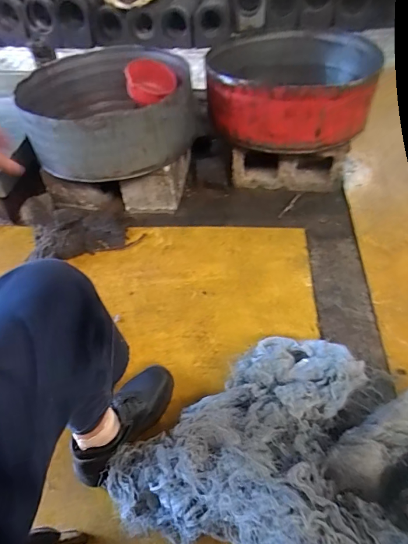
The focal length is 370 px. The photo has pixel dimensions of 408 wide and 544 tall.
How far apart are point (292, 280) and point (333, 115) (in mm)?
492

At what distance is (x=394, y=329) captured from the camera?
91.4 centimetres

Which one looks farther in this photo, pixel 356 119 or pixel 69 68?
pixel 69 68

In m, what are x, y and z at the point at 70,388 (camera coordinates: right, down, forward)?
(-0.164, 0.144, 0.452)

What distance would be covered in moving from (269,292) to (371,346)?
0.285 m

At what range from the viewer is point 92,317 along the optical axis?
0.449 meters

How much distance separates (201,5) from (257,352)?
217.8cm

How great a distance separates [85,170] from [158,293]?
429 millimetres

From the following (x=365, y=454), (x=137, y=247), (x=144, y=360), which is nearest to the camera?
(x=365, y=454)

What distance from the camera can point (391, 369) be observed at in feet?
2.779

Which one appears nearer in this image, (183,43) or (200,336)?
(200,336)

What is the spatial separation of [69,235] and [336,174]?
2.962 ft

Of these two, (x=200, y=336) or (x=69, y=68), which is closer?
(x=200, y=336)

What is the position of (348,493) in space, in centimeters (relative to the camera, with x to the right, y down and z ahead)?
(22.6, 34.7, 57.6)

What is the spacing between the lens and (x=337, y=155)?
1.181m

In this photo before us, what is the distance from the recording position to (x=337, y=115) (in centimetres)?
106.4

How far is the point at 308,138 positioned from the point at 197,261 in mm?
500

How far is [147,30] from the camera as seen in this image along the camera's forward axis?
2228 millimetres

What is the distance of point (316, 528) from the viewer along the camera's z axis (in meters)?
0.507

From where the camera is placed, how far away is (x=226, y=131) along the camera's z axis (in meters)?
1.153

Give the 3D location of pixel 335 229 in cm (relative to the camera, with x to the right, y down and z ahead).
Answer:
(41.2, -13.2, 115.4)

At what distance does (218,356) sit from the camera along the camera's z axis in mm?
900

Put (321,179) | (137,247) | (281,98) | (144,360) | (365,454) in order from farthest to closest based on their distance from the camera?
(321,179)
(137,247)
(281,98)
(144,360)
(365,454)
